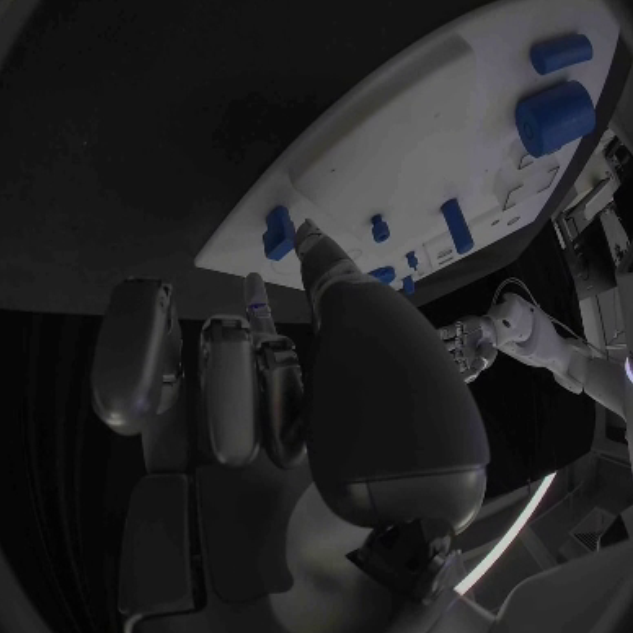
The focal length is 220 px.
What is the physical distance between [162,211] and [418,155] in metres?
0.167

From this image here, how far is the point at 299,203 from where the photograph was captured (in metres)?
0.148

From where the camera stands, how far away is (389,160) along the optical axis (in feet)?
0.369

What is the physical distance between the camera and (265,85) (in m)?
0.077

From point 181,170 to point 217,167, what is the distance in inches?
0.83

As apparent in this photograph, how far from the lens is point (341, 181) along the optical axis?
0.121 metres

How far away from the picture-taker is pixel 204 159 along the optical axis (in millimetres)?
100

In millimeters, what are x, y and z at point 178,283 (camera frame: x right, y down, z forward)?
(-142, -27, 199)

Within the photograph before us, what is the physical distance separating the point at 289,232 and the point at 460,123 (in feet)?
0.398

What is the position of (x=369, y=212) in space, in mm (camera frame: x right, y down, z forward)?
(40, -62, 156)

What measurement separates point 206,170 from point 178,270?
4.08 inches

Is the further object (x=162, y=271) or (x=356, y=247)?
(x=356, y=247)

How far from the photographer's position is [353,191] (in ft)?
0.429

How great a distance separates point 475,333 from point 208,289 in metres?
0.497

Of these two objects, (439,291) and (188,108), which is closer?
(188,108)

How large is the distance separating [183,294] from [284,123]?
0.194m

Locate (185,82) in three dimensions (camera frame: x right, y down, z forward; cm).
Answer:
(-5.5, -8.0, 6.2)

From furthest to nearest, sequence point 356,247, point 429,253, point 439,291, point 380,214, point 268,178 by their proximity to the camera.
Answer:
point 439,291 → point 429,253 → point 356,247 → point 380,214 → point 268,178

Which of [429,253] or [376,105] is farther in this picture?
[429,253]

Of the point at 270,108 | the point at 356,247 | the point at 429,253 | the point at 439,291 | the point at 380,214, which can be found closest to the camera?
the point at 270,108

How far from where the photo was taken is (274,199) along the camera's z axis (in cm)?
13.8

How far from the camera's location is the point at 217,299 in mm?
261

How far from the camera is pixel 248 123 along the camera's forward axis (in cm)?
9.1
